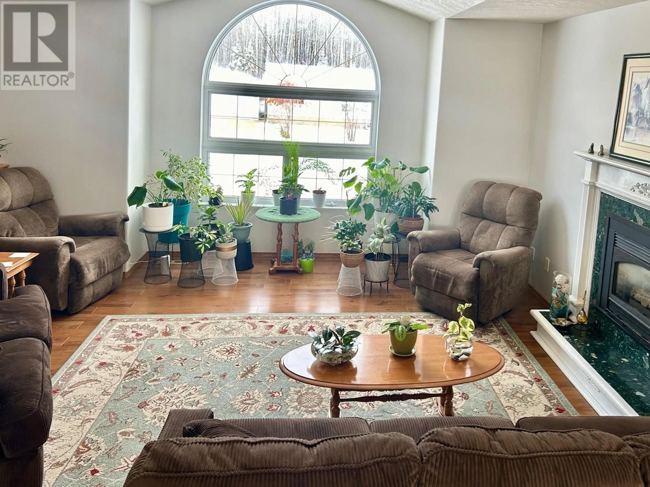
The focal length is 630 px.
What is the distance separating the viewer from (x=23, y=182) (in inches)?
197

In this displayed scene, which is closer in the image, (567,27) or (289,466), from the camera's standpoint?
(289,466)

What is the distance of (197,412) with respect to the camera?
2.29 m

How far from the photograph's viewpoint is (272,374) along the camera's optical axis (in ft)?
12.5

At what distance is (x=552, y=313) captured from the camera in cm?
430

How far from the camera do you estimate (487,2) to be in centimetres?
452

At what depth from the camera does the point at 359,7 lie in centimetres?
604

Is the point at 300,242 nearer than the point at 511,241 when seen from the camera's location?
No

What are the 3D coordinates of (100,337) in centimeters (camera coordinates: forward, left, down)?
(426, 151, 64)

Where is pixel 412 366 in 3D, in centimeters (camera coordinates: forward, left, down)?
(301, -41, 59)

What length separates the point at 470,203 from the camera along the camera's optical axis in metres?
5.41

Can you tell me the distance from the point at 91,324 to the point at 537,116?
4085 millimetres

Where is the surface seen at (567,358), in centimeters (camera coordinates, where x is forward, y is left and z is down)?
(397, -152, 72)

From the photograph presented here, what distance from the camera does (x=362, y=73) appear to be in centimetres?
625

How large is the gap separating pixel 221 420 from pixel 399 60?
4916mm

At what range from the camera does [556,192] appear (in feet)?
16.7

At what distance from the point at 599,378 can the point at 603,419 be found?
151 centimetres

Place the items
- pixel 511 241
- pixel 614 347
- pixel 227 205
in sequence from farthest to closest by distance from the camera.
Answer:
pixel 227 205
pixel 511 241
pixel 614 347

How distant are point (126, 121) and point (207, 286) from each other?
156 cm

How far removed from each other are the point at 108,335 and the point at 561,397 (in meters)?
2.91

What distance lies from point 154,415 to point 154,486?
6.59 feet

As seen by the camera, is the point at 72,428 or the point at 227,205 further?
the point at 227,205

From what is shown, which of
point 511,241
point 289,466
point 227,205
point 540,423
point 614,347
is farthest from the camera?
point 227,205
